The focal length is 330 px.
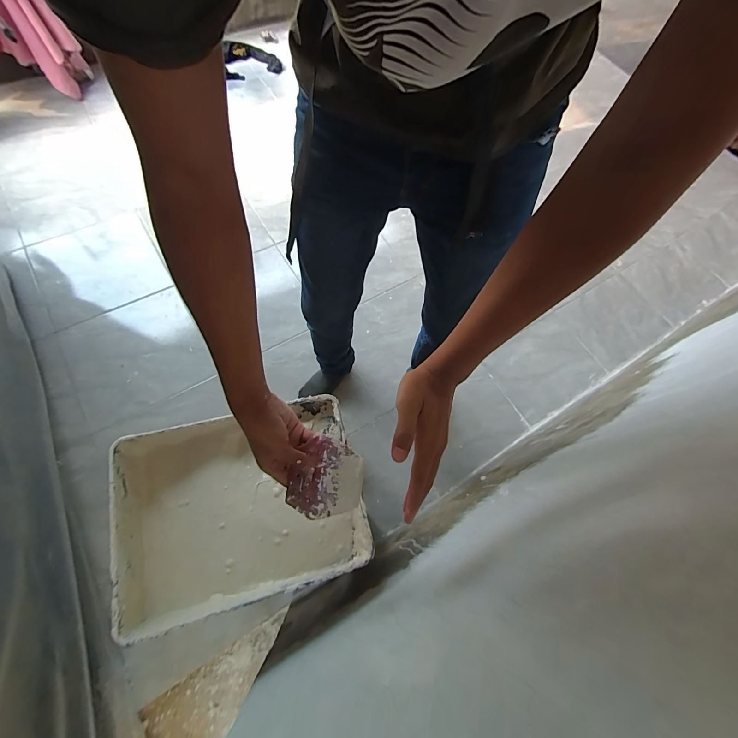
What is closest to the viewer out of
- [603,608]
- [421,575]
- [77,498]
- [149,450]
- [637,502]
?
[603,608]

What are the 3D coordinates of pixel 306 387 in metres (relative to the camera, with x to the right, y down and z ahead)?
(-0.200, 0.060, 1.069)

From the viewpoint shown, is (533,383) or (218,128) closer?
(218,128)

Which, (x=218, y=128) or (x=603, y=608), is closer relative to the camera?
(x=603, y=608)

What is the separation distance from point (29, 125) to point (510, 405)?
2.275 metres

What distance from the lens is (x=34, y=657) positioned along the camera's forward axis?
1.791ft

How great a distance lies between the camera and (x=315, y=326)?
744 mm

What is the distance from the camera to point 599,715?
0.507ft

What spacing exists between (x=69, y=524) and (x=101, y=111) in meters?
1.691

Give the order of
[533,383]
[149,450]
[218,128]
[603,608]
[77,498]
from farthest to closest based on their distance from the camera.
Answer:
[533,383], [77,498], [149,450], [218,128], [603,608]

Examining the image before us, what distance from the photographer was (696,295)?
1.430 meters

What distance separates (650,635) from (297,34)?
0.611 meters

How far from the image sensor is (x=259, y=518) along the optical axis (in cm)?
52.2

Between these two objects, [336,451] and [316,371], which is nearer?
[336,451]

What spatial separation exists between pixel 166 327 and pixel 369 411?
29.40 inches

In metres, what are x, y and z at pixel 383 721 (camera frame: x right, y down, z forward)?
(0.010, 0.255, 0.242)

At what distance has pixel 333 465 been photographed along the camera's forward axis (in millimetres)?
419

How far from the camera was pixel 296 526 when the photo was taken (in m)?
0.524

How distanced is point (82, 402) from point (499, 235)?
3.971 feet

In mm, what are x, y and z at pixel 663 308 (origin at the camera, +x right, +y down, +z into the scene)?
(1211, -250, 1377)

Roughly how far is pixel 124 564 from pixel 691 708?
59.0 centimetres

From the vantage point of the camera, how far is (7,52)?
1.282m

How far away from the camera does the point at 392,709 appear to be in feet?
0.814
